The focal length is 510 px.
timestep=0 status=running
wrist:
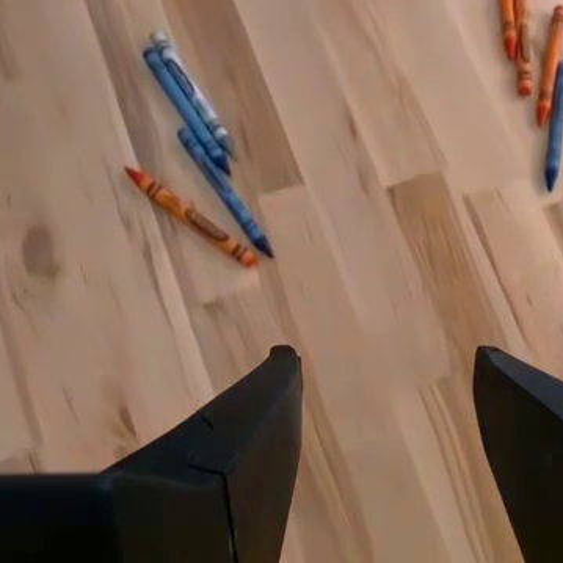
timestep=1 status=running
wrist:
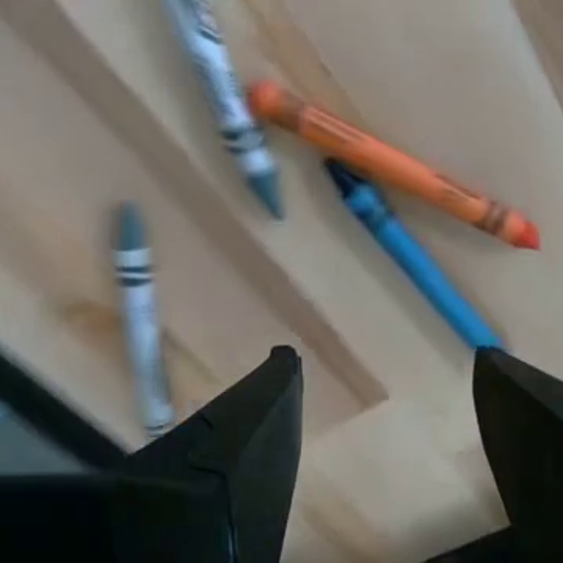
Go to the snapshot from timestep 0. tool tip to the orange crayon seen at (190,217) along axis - 18.4 centimetres
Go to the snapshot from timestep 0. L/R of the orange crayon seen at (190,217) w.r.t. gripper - left
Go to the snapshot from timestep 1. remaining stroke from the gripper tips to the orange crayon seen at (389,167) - 3.8 centimetres
